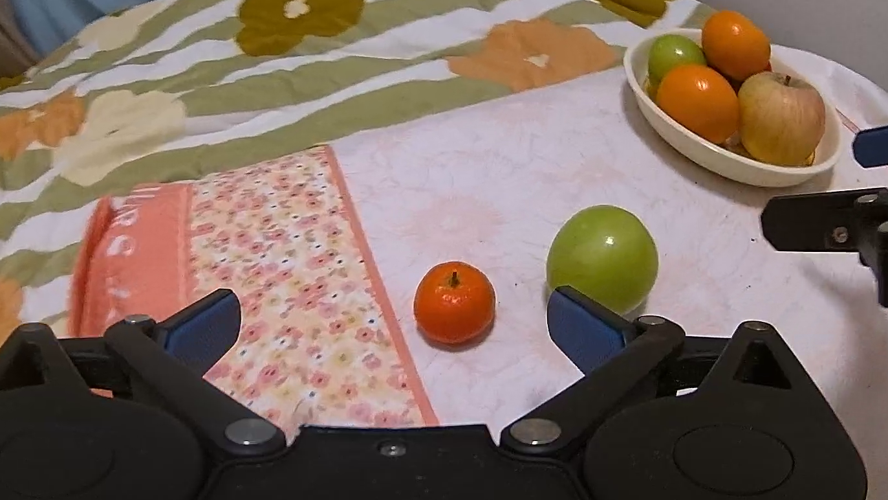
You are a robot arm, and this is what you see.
**Question:** Turn the picture a full 360 degrees. Is the small mandarin at (454, 302) now to the left or right of the green apple?
**Answer:** left

**Question:** A tight bounding box around the green apple must grow to also include the small mandarin at (454, 302). Which side edge has to be pushed outward, the left or right one?
**Answer:** left

